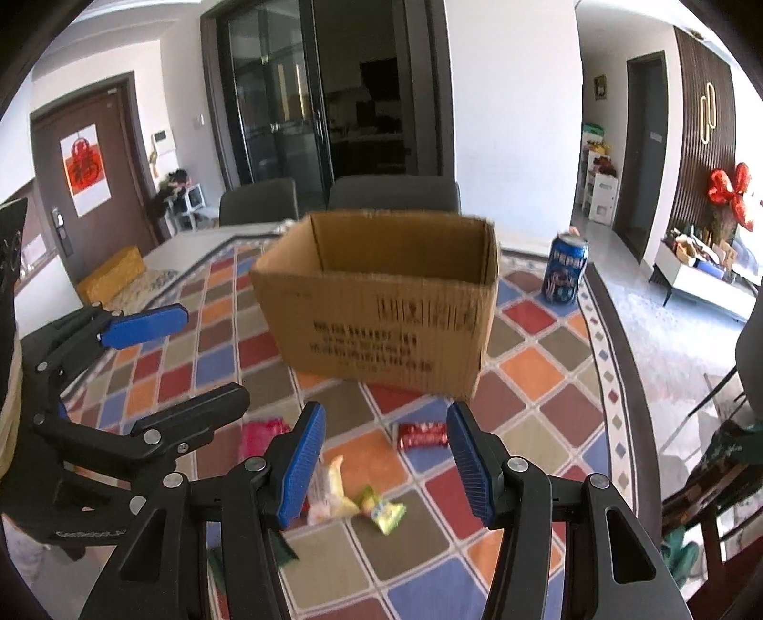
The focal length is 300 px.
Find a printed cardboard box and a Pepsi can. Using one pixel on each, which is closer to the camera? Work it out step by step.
Printed cardboard box: pixel (382, 296), depth: about 23.6 cm
Pepsi can: pixel (566, 271), depth: about 37.1 cm
Compare the depths: 23.6 < 37.1
Closer to the camera: printed cardboard box
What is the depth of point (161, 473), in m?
0.07
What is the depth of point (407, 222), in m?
0.33
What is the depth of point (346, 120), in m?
2.58
